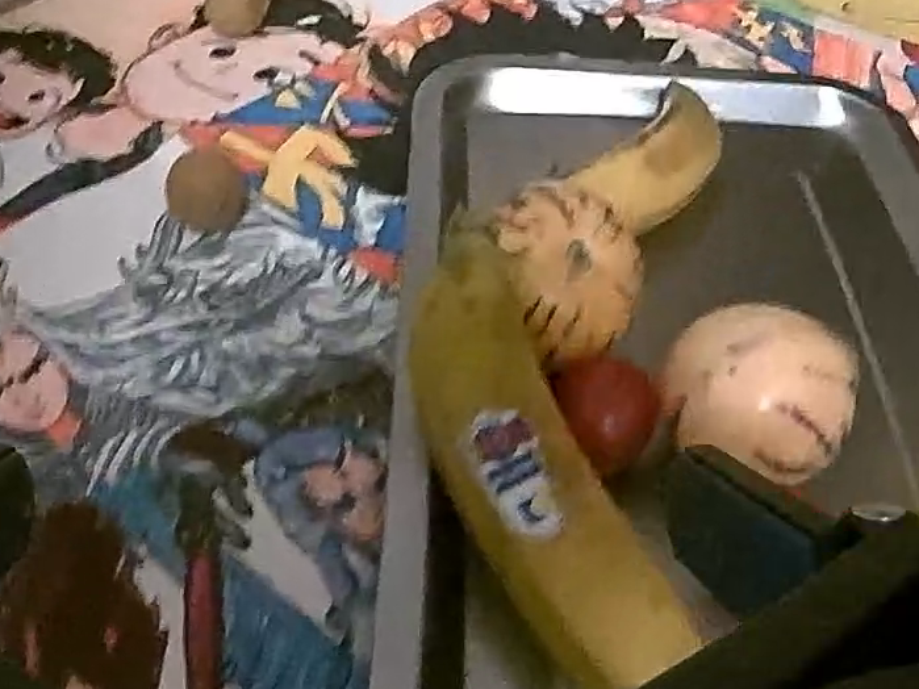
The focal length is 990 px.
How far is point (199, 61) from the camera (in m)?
0.419
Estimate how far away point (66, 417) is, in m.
0.267
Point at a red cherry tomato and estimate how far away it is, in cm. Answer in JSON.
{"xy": [609, 413], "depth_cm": 24.3}
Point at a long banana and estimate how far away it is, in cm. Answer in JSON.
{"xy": [523, 470], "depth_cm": 21.9}
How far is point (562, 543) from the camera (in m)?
0.207
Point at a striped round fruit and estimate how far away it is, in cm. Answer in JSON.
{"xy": [569, 279], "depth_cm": 25.7}
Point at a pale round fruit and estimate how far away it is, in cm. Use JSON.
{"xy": [767, 391], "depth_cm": 22.1}
